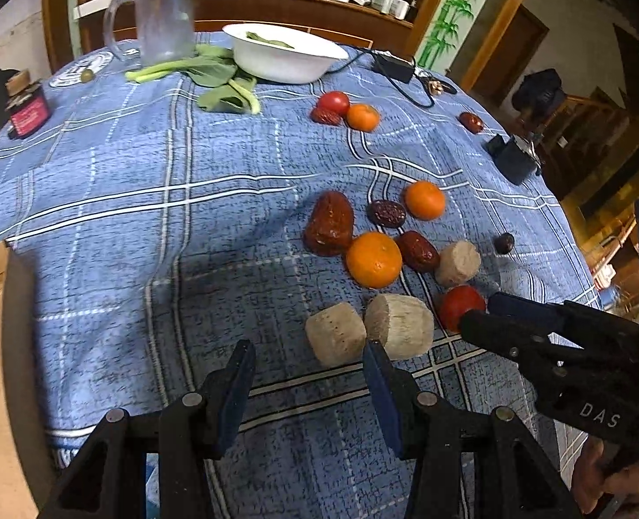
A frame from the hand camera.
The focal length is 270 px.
### Report the depth value at point [198, 112]. Use cm.
~20.3 centimeters

### which one is more distant point [521, 278] or the tomato at [460, 307]
Point [521, 278]

### Distance of point [158, 332] from the lens? Use cm.
~11.8 centimeters

### Which is nearer in depth, point [245, 274] or point [251, 104]?
Point [245, 274]

### I need to know: is point [234, 149] over 8.2 centimeters from the camera?
Yep

### Measure how far point [251, 104] and point [521, 278] are from each other. Use cm.
~30.4 centimeters

